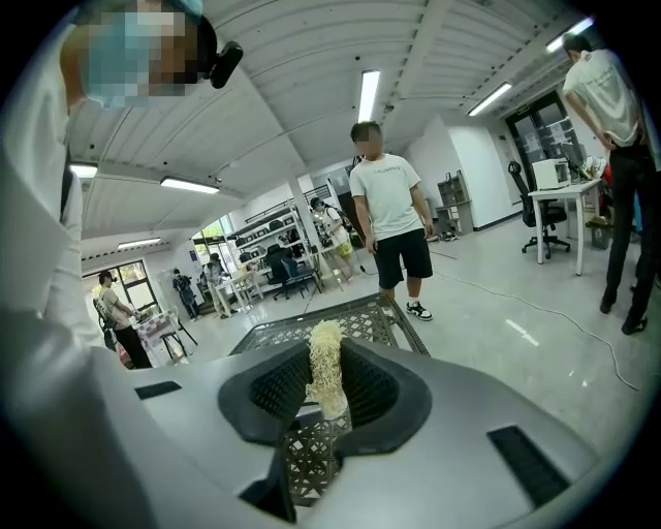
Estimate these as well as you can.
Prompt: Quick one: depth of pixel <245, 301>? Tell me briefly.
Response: The depth of pixel <245, 301> is 3654 mm.

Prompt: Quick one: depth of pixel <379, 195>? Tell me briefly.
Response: The depth of pixel <379, 195> is 1031 mm.

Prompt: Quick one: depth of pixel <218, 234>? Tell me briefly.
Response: The depth of pixel <218, 234> is 5373 mm.

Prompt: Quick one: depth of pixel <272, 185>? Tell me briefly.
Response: The depth of pixel <272, 185> is 3733 mm.

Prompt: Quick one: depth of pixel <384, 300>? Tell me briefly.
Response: The depth of pixel <384, 300> is 536 mm.

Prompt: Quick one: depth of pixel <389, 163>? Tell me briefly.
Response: The depth of pixel <389, 163> is 998 mm.

